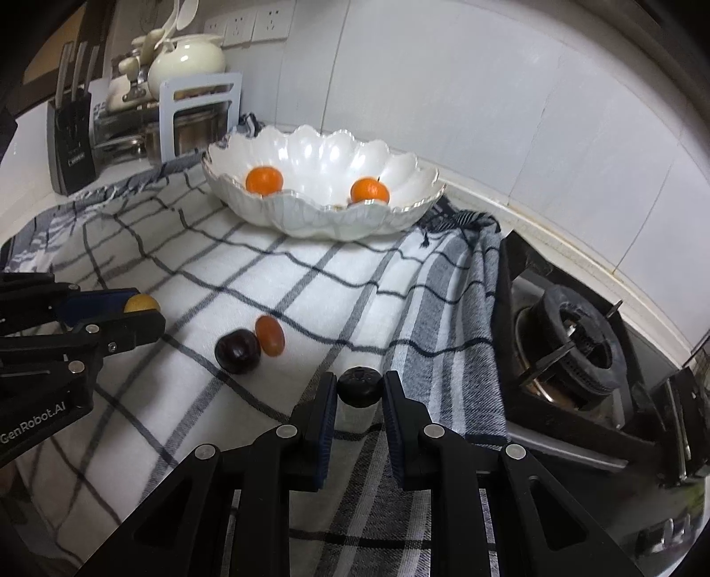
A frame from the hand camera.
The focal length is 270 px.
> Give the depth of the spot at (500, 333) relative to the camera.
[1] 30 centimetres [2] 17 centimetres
[2]
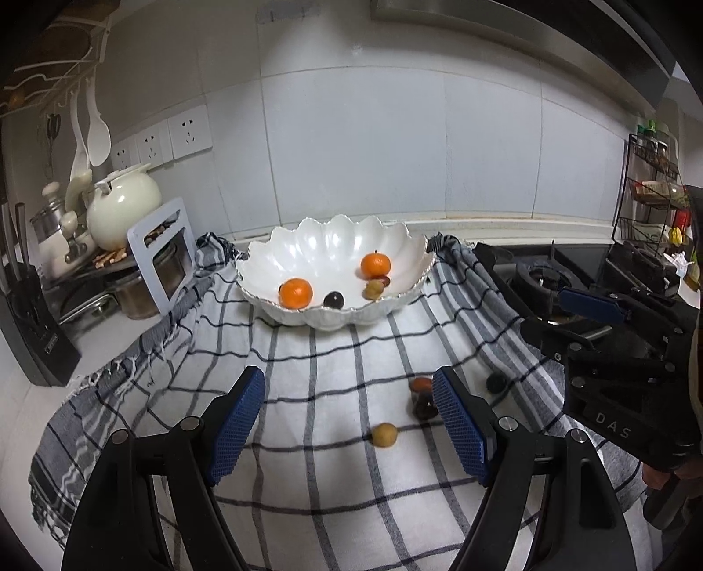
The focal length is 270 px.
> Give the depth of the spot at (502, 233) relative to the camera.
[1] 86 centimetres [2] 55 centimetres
[2]
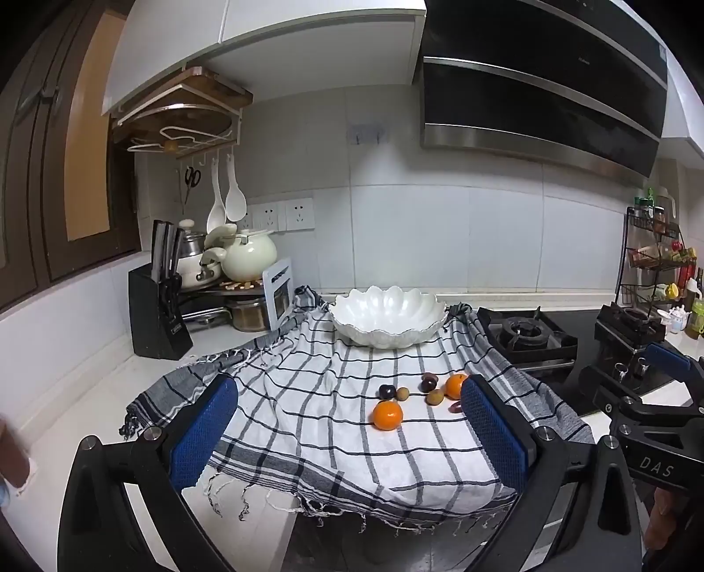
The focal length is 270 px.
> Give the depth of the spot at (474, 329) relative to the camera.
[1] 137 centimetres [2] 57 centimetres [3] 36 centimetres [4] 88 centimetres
[2]
